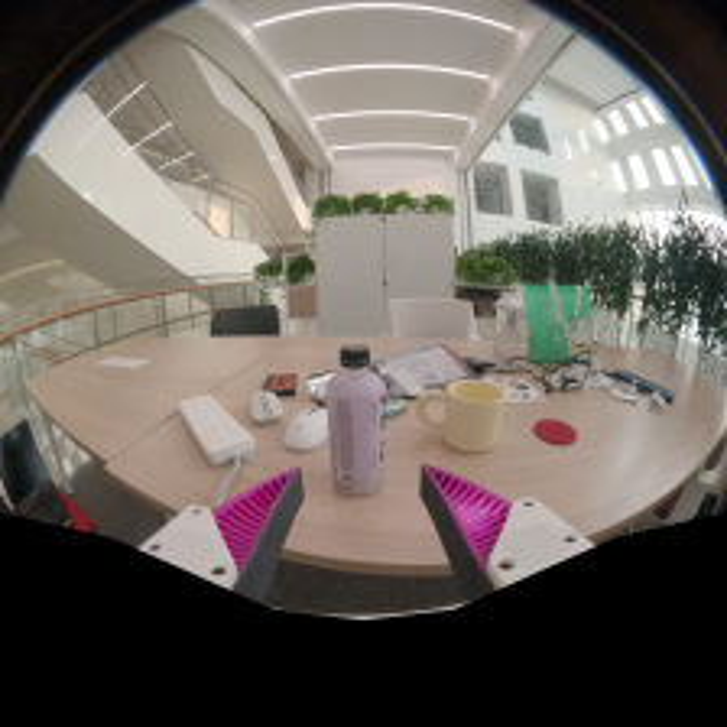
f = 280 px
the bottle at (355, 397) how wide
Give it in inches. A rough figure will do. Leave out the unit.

2

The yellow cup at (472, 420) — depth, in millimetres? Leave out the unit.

374

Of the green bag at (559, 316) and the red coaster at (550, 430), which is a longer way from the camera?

green bag

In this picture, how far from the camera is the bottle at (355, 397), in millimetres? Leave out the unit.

279

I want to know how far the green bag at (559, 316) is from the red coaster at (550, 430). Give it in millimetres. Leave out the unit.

518

